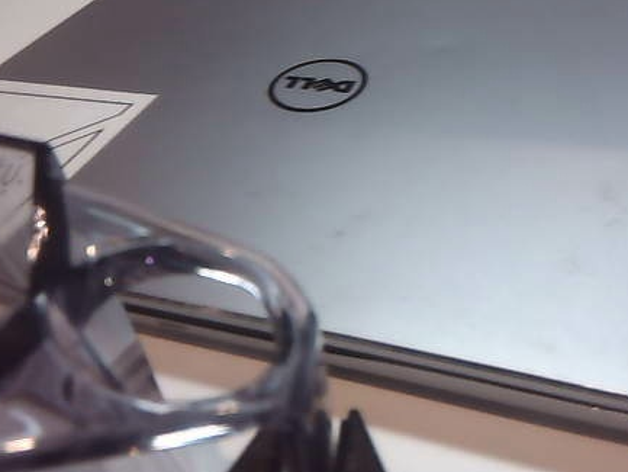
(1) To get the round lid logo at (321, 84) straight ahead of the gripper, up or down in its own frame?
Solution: Down
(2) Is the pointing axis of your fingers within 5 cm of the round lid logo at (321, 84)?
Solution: Yep
